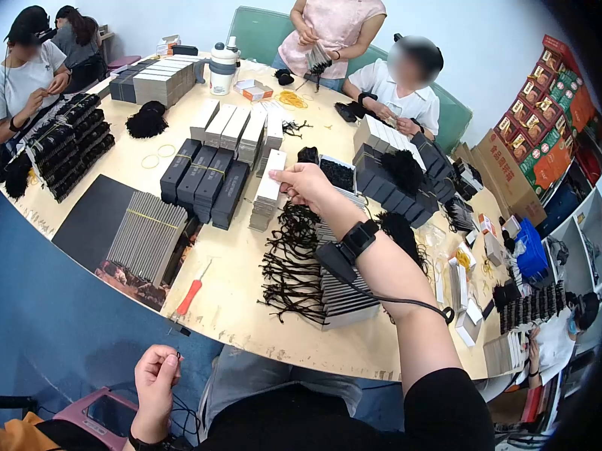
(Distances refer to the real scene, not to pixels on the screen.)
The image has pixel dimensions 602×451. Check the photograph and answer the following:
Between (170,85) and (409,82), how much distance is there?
100.8cm

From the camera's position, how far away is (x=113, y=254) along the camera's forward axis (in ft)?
0.832

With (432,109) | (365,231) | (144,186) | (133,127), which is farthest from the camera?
(432,109)

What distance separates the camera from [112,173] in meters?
0.378

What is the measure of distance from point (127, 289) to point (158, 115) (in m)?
0.465

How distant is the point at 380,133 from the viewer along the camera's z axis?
628mm

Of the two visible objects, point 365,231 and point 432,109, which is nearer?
point 365,231

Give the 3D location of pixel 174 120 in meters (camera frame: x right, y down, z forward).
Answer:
(-0.344, -0.299, 0.525)

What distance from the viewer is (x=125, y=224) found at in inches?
10.96

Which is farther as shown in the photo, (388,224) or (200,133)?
(388,224)

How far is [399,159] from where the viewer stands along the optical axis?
577mm

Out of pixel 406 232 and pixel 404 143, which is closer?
pixel 406 232

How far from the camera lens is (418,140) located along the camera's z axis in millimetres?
691

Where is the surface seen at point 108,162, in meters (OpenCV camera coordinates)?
(-0.446, -0.152, 0.388)

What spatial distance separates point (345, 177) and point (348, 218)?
0.284 metres

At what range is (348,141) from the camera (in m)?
0.737

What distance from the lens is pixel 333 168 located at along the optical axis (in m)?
0.581

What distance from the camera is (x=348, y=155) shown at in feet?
2.220

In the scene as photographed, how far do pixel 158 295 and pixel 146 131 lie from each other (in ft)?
1.406

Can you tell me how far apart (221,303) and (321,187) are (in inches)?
9.53

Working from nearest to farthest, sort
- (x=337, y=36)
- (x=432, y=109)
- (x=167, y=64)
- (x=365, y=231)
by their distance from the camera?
(x=365, y=231)
(x=167, y=64)
(x=337, y=36)
(x=432, y=109)

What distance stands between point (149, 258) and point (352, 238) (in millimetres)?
291

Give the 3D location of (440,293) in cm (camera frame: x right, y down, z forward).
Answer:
(37.8, 17.6, 51.9)
